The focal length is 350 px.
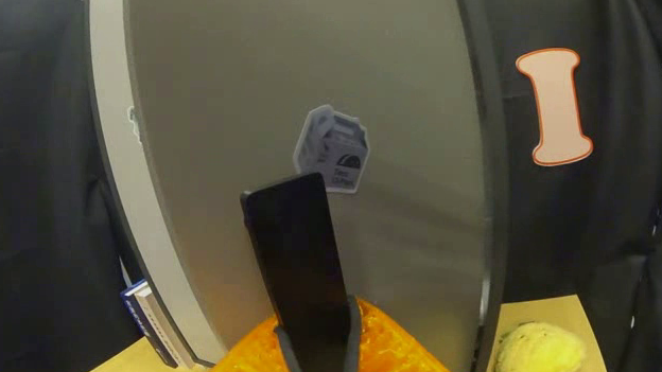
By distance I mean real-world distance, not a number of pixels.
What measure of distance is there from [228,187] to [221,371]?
0.081 m

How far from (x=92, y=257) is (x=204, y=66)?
4.315 feet

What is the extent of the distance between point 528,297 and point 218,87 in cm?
105.3

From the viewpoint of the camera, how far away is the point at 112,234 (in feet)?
3.720

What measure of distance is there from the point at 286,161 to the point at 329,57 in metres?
0.064

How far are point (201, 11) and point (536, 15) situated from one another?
0.856 meters

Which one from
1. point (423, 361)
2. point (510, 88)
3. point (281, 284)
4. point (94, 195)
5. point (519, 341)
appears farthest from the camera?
point (94, 195)

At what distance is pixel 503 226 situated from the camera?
283mm

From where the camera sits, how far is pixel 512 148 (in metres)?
0.747

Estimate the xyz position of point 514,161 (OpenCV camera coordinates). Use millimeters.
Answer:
(450, -62, 755)

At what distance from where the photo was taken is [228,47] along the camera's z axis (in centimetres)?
12.6

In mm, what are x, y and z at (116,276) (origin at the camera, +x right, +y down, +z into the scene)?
(-835, 414, 1109)

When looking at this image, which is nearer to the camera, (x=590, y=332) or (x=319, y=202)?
(x=319, y=202)

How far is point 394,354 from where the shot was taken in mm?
104

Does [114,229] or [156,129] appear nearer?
[156,129]

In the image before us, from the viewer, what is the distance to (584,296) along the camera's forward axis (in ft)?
2.550

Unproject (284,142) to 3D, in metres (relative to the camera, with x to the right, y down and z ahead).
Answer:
(-0.020, -0.022, 0.148)

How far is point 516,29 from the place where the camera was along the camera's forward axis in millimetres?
659

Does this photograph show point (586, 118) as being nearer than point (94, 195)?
Yes

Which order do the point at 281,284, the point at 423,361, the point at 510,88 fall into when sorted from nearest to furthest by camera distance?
the point at 423,361
the point at 281,284
the point at 510,88

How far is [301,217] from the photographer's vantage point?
13.7 cm

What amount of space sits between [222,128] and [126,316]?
1384mm

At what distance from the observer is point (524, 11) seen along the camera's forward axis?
0.638m
